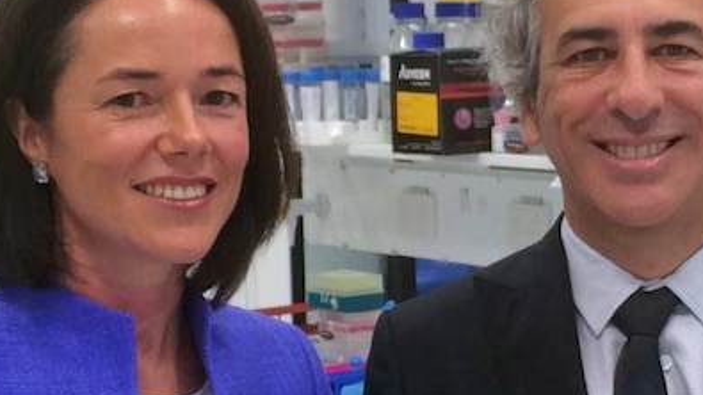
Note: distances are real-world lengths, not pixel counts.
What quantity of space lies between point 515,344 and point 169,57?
0.41m

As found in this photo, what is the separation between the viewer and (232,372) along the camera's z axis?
1.65 meters

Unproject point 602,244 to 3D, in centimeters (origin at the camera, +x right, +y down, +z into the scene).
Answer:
(23, 4, 158)

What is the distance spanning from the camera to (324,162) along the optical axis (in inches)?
144

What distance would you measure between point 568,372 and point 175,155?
1.32 feet

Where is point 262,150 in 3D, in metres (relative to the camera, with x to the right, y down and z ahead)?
(-0.09, -0.05, 1.72)

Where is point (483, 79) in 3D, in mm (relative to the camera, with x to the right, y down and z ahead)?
(223, -200, 2905)

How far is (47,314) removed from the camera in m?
1.58

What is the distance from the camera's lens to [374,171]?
11.5 feet

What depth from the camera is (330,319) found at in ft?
11.3

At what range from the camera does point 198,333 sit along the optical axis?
1676 millimetres

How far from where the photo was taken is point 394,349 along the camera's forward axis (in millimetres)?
1610

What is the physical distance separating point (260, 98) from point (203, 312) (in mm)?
217

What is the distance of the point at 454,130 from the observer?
290 cm

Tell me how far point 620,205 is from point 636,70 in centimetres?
12

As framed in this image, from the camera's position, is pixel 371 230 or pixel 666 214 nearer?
pixel 666 214

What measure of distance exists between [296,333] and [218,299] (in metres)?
0.09

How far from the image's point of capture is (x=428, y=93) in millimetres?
2901

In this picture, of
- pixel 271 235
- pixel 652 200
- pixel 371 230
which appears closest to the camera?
pixel 652 200

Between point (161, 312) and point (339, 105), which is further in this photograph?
point (339, 105)

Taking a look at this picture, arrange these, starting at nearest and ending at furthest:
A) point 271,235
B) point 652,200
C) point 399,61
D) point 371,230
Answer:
point 652,200 → point 271,235 → point 399,61 → point 371,230

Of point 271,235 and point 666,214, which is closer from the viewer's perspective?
point 666,214

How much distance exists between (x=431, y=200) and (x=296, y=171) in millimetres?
1614
